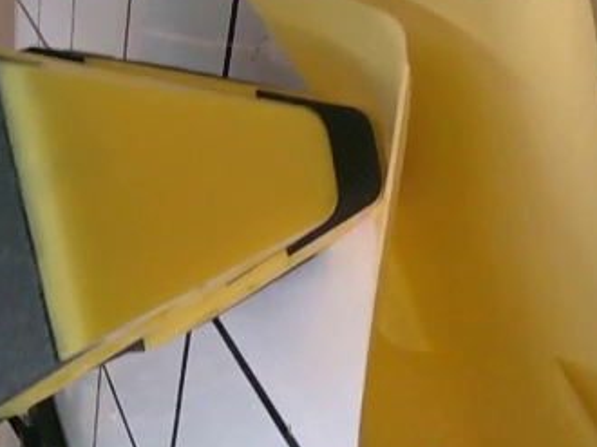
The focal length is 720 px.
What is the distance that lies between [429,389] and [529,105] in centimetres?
4.5

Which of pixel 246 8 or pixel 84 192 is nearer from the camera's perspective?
pixel 84 192

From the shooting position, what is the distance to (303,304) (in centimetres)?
15.8

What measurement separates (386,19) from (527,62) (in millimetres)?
28

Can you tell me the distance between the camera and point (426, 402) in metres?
0.11

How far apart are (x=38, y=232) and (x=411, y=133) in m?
0.06

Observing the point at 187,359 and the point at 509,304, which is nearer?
the point at 509,304

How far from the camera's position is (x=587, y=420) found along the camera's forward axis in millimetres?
86

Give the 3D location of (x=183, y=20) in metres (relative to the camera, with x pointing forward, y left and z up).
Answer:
(0.221, 0.034, 0.061)

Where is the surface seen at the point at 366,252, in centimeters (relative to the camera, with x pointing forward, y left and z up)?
(13.5, -1.3, -0.6)

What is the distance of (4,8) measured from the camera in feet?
1.82

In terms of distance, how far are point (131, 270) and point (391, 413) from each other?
4.5 cm

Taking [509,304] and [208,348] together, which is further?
[208,348]

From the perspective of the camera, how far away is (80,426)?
0.40 metres

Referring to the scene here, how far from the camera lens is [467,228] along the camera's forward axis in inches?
4.12

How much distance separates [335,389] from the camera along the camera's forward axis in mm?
147

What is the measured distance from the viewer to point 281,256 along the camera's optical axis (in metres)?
0.13

